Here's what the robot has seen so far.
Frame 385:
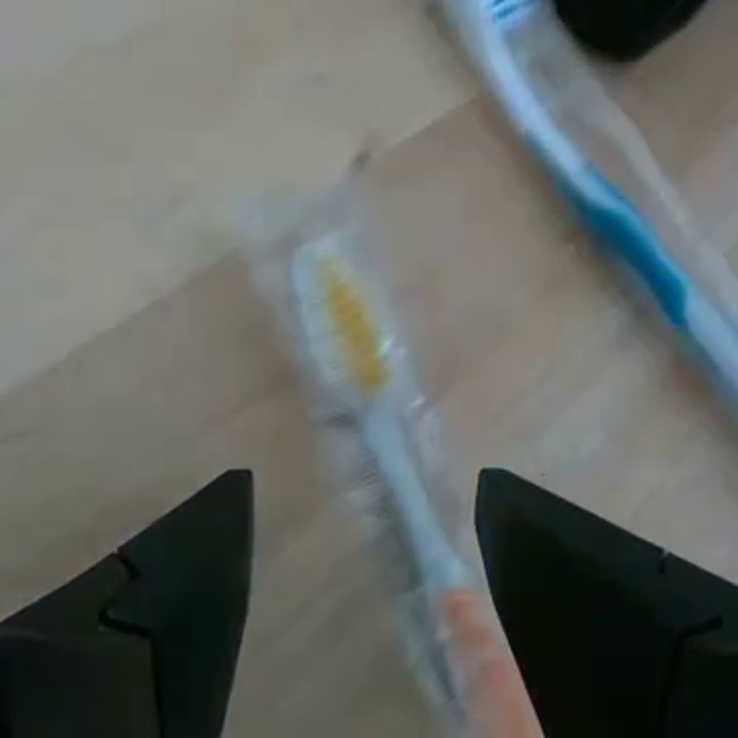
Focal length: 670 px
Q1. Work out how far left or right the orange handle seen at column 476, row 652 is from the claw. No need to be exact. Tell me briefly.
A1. 0.02 metres right or so.

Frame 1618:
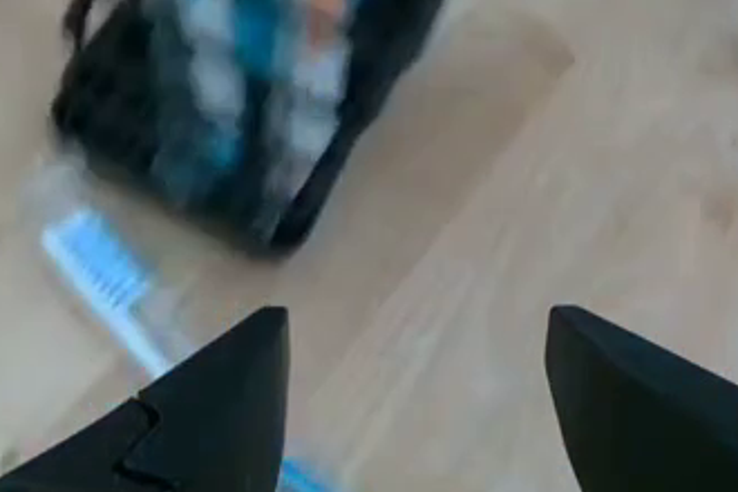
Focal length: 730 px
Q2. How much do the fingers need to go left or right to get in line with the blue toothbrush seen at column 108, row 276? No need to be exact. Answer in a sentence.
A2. It's 0.07 metres left.

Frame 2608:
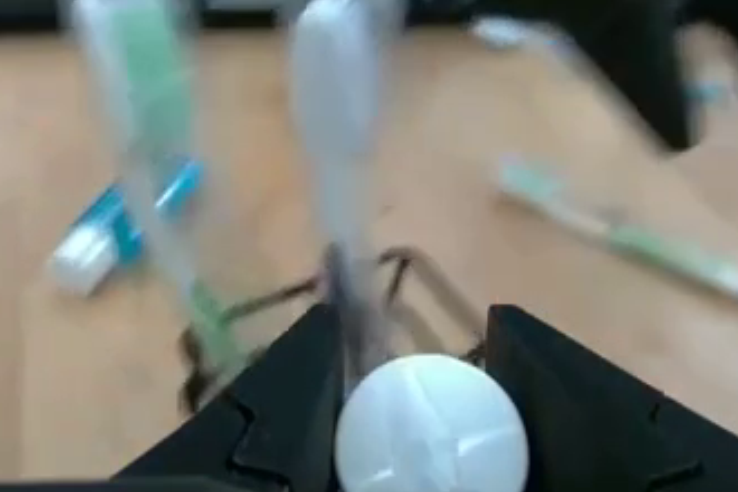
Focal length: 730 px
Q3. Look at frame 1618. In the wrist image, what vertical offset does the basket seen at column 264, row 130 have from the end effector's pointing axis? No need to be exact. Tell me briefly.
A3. 0.01 metres up in the wrist view.

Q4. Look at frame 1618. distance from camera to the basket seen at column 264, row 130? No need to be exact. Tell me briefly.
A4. Depth: 0.18 metres.

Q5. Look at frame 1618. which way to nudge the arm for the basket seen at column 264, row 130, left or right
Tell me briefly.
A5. Going by the photo, left.

